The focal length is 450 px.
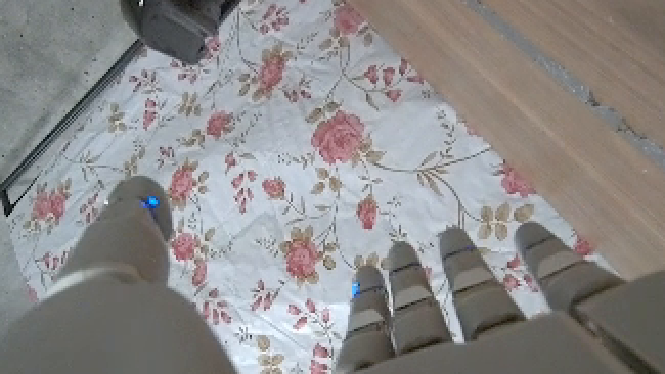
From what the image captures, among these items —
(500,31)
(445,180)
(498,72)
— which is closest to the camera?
(500,31)

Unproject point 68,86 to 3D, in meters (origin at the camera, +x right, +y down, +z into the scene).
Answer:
(-0.582, -0.198, 1.021)

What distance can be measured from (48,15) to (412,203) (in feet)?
2.588

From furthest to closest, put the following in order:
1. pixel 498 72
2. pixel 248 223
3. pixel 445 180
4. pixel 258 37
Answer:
pixel 258 37, pixel 248 223, pixel 445 180, pixel 498 72

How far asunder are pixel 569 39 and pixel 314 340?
0.477 metres

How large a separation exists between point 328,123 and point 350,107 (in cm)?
4.1

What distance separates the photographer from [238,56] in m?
0.852

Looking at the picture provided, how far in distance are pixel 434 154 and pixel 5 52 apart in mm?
850

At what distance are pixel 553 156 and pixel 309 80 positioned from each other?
0.435m

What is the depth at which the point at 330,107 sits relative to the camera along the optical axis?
73.0 cm

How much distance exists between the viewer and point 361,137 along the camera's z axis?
690 millimetres

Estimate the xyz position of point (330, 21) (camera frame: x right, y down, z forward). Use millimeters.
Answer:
(-4, -248, 786)

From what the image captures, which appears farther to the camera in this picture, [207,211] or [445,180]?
[207,211]

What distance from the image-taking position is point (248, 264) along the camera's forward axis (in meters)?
0.710

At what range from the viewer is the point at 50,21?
0.921 metres

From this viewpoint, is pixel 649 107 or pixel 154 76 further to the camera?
pixel 154 76

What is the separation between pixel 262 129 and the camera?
2.540ft

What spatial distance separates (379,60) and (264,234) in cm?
30.4

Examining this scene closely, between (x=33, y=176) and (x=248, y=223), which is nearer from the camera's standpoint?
(x=248, y=223)

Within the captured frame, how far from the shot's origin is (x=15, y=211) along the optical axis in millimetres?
1012

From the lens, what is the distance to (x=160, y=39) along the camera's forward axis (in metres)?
0.211

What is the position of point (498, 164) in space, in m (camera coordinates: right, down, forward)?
(0.212, -0.024, 0.595)

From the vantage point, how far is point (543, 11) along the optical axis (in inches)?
11.43
